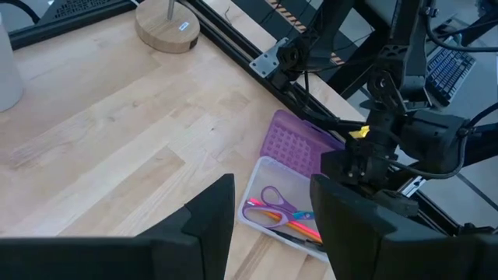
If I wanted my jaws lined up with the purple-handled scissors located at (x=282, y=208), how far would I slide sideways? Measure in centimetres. 4.9 centimetres right
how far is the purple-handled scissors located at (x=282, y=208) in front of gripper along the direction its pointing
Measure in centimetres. around 31.3 centimetres
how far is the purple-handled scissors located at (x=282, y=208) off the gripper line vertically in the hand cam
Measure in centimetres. 22.9 centimetres down
